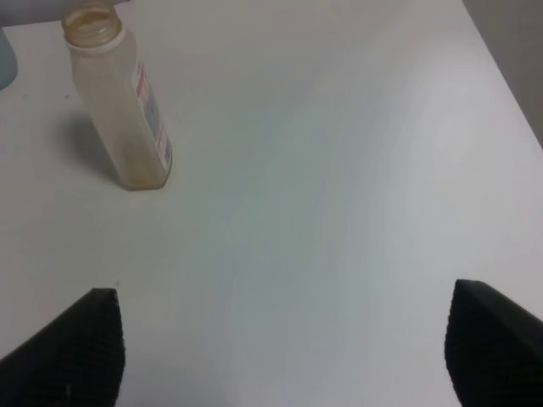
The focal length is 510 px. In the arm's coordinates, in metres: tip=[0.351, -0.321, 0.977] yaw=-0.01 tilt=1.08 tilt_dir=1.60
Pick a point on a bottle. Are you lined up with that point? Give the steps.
Bottle: pixel (120, 110)
Going straight down, the gripper lands: below the image
Gap right in the image ≈ -0.111 m
Gap up in the image ≈ 0.217 m
Image right, in the arm's axes = (cos(yaw), sin(yaw)) = (cos(-0.01), sin(-0.01)) = (1.000, -0.010)
Image up, in the arm's axes = (-sin(yaw), cos(yaw)) = (0.010, 1.000)
Move = gap right × image right + gap up × image up = -0.111 × (1.000, -0.010) + 0.217 × (0.010, 1.000) = (-0.109, 0.218) m
Goal = tip + move = (0.351, -0.321) + (-0.109, 0.218) = (0.242, -0.103) m
Length of the move = √((-0.109)² + 0.218²) = 0.244 m
Lined up (within 0.02 m)? 0.244 ≥ 0.02, so no
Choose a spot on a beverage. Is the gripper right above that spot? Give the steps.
Beverage: pixel (145, 175)
Going straight down, the gripper lands: below the image
Gap right in the image ≈ -0.112 m
Gap up in the image ≈ 0.221 m
Image right, in the arm's axes = (cos(yaw), sin(yaw)) = (cos(-0.01), sin(-0.01)) = (1.000, -0.010)
Image up, in the arm's axes = (-sin(yaw), cos(yaw)) = (0.010, 1.000)
Move = gap right × image right + gap up × image up = -0.112 × (1.000, -0.010) + 0.221 × (0.010, 1.000) = (-0.110, 0.222) m
Goal = tip + move = (0.351, -0.321) + (-0.110, 0.222) = (0.241, -0.099) m
Length of the move = √((-0.110)² + 0.222²) = 0.248 m
Lined up (within 0.02 m)? 0.248 ≥ 0.02, so no
